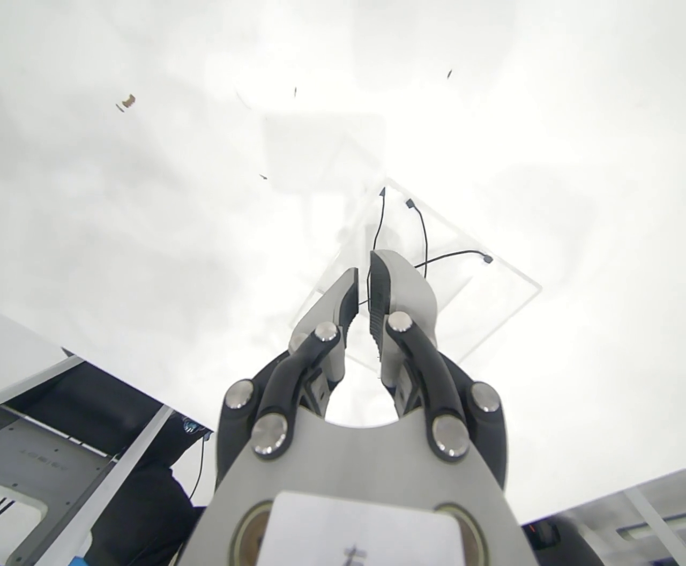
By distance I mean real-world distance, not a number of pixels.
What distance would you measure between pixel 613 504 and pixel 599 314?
2.317 meters

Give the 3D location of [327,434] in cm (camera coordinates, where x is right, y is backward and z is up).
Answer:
(-0.9, -6.1, -4.3)

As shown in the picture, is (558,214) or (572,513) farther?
(572,513)

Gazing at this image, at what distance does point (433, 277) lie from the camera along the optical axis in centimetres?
16.2

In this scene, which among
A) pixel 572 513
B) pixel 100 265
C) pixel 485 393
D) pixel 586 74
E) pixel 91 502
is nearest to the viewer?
pixel 485 393

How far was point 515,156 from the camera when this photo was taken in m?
0.130

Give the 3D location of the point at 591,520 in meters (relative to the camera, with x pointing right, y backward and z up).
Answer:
(1.454, -1.505, -1.634)

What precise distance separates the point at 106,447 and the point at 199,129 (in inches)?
28.15

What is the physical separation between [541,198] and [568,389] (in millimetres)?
164

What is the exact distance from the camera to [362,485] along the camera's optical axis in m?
0.051

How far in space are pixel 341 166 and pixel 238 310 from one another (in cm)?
13.1

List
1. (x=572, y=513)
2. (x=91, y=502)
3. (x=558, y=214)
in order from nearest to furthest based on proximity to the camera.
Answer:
(x=558, y=214)
(x=91, y=502)
(x=572, y=513)

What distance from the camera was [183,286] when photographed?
17.6 cm

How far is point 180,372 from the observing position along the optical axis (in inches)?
8.31

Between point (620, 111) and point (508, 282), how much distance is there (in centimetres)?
10.2

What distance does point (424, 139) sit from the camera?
0.129 meters

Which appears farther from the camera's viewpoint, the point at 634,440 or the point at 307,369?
the point at 634,440

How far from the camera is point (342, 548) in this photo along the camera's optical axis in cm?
4.4

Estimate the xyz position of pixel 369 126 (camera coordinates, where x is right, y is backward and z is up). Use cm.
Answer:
(0.3, -12.8, 7.4)

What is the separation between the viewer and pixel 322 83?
0.399 feet

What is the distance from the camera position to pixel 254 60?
0.392 feet

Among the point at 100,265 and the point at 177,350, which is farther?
the point at 177,350

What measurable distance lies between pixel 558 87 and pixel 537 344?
163 millimetres
